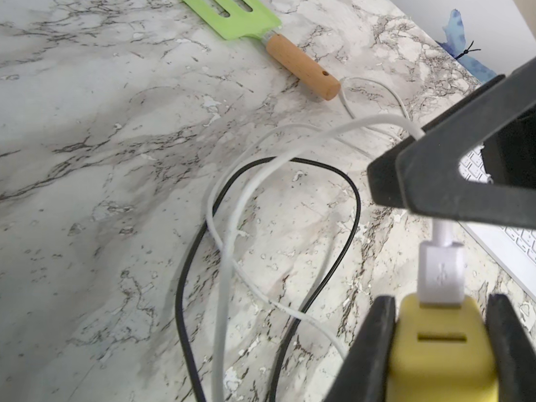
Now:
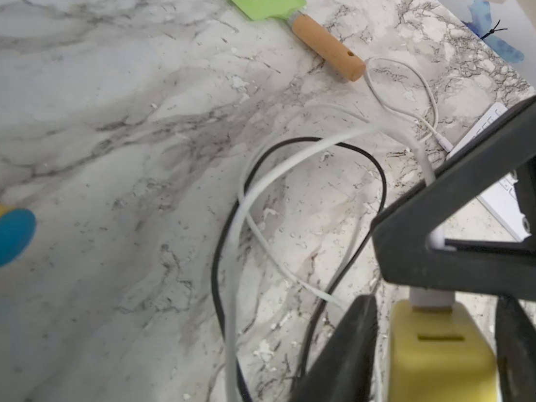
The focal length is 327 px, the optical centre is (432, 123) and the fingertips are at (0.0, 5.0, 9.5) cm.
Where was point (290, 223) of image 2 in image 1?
[260, 244]
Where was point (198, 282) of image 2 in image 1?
[161, 309]
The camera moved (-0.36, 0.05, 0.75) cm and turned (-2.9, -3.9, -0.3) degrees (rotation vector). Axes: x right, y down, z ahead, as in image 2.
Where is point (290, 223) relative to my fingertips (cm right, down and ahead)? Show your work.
In image 1: (260, 244)
Lens distortion: small
Corrected for the turn = (260, 244) rotated by (2.9, 3.9, 0.3) degrees = (289, 221)
Parallax in y = 221 − 223 = -2 px, too small to triangulate
Depth ≈ 23.4 cm
Right of the camera ≈ -10.2 cm
Down from the camera ≈ 6.7 cm
From the fingertips = (right, down, depth) − fingertips = (-10.2, 6.7, 23.4) − (0.0, 5.0, 9.5) = (-10.2, 1.7, 13.9) cm
Between the fingers? no
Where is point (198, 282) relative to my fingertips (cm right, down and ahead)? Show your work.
In image 1: (161, 309)
Lens distortion: small
Corrected for the turn = (161, 309) rotated by (2.9, 3.9, 0.3) degrees = (202, 278)
Parallax in x = 202 − 198 = 4 px, too small to triangulate
Depth ≈ 19.1 cm
Right of the camera ≈ -13.7 cm
Down from the camera ≈ 8.7 cm
From the fingertips = (right, down, depth) − fingertips = (-13.7, 8.7, 19.1) − (0.0, 5.0, 9.5) = (-13.7, 3.7, 9.6) cm
Between the fingers? no
